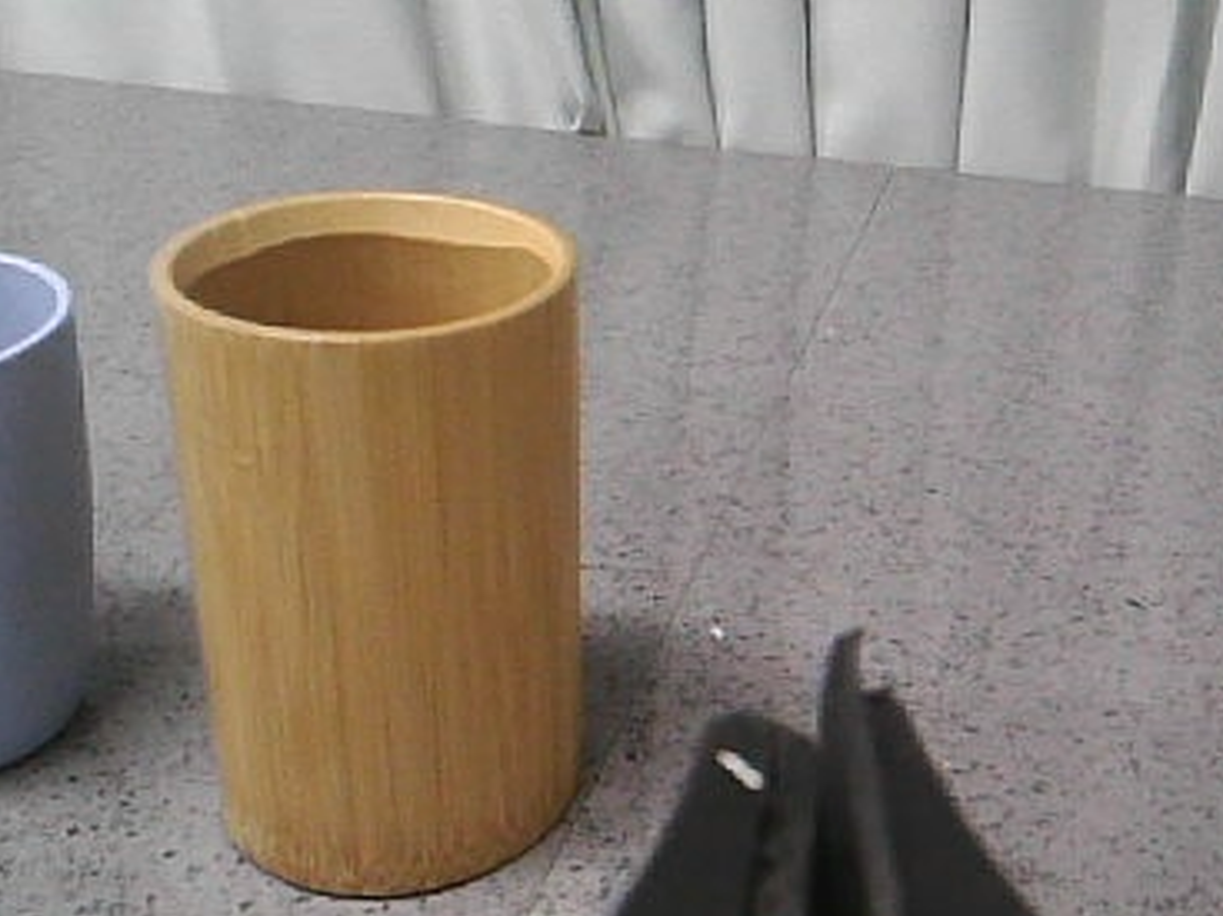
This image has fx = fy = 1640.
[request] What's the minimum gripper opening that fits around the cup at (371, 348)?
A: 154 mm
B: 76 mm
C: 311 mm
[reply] B
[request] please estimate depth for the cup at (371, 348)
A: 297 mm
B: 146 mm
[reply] A
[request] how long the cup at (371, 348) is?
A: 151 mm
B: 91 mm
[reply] A
